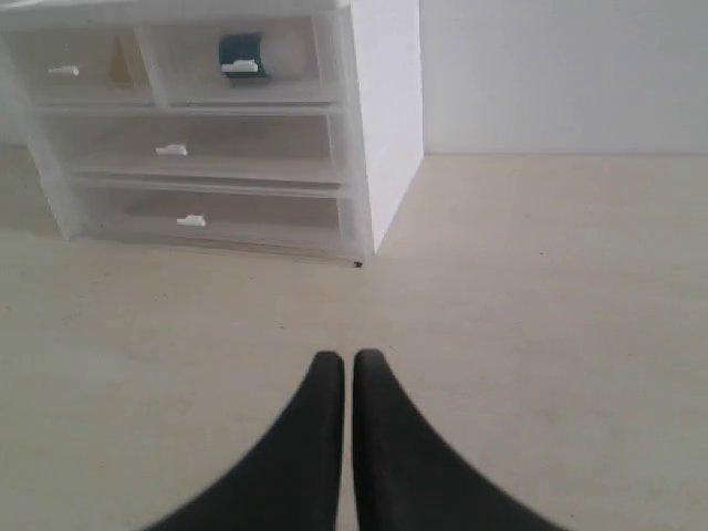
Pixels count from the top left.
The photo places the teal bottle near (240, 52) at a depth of forty-five centimetres.
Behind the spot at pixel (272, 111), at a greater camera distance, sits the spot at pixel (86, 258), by eleven centimetres.
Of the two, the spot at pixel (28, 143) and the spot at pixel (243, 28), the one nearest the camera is the spot at pixel (243, 28).
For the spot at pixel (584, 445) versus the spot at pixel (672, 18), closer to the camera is the spot at pixel (584, 445).
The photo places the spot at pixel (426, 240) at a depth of fifty-three centimetres.
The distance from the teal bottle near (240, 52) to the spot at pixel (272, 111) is five centimetres.
